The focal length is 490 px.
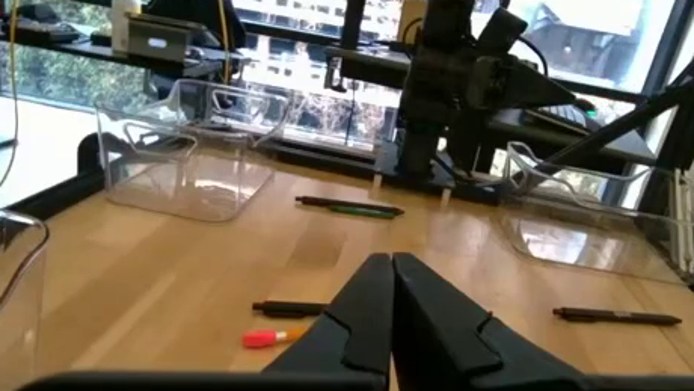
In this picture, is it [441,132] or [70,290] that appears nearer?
[70,290]

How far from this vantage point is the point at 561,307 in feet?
1.70

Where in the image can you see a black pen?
[290, 310]

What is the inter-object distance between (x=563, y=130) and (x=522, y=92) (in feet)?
1.56

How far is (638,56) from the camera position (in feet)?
9.17

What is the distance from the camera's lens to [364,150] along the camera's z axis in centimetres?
91.7

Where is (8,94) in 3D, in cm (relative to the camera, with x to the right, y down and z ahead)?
(-203.1, -60.6, 290.0)

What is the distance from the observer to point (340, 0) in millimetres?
2764

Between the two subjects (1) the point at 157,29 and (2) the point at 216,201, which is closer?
(2) the point at 216,201

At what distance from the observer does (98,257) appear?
47.0 cm

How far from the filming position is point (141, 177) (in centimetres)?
57.4

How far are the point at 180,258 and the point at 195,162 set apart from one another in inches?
4.94

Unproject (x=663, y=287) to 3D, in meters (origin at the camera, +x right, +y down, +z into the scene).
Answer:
(0.404, 0.118, 0.619)

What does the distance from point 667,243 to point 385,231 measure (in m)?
0.38

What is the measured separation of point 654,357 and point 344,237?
1.126ft

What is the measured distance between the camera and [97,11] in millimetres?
2858

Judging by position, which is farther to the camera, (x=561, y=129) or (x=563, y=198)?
(x=561, y=129)

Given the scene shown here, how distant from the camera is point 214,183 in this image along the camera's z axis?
57.4cm
